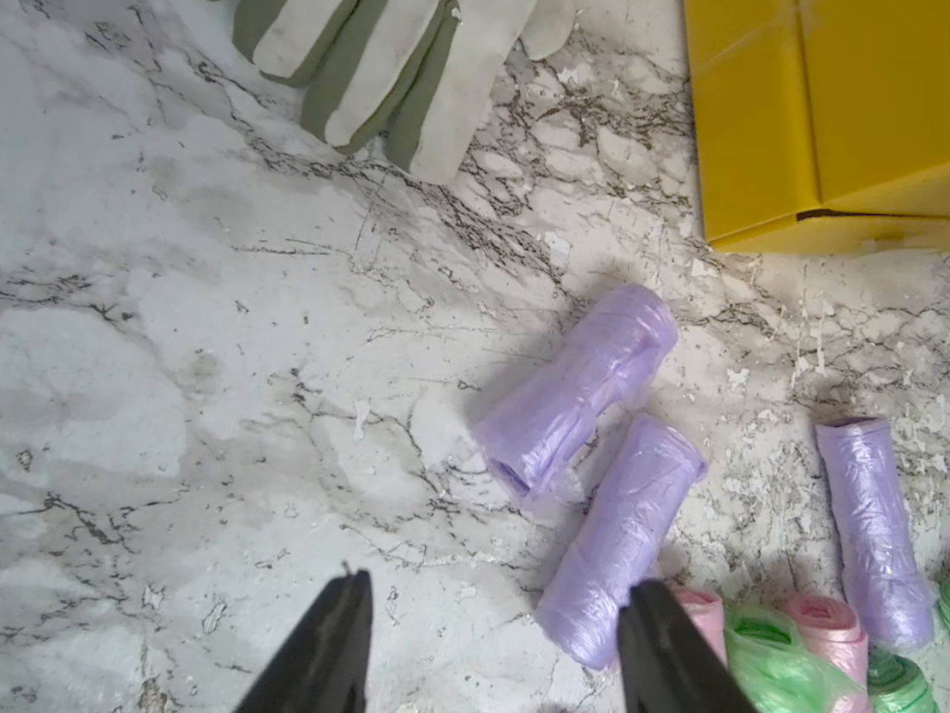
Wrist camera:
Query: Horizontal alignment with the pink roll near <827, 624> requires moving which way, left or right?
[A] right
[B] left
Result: A
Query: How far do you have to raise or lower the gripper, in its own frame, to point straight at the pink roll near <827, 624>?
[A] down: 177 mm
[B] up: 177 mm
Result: A
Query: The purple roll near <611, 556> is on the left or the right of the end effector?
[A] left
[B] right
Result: B
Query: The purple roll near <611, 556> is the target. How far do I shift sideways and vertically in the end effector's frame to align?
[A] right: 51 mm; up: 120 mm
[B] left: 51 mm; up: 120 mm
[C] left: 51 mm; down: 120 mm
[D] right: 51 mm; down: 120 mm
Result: D
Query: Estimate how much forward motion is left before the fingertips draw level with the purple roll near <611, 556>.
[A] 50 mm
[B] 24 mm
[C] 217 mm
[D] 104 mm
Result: D
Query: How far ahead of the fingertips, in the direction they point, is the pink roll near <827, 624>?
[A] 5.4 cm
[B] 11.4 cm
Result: B
